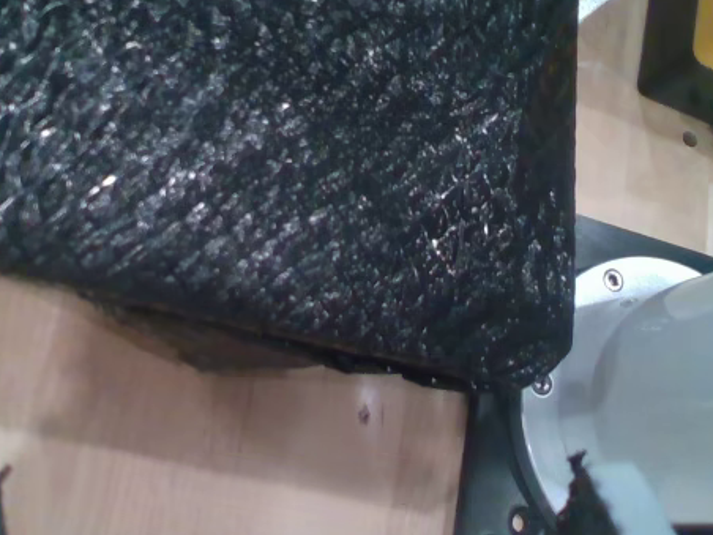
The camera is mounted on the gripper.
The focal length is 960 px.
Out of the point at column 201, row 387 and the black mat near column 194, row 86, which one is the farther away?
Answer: The point at column 201, row 387 is more distant.
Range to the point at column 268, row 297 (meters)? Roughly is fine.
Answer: Maybe 0.24 meters.
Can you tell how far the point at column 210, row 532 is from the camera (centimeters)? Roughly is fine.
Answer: The depth is 32 centimeters.
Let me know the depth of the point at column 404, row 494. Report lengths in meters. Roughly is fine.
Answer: Looks like 0.35 meters.
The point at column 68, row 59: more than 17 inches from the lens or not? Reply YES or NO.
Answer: NO
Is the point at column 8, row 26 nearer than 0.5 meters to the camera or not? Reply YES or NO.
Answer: YES
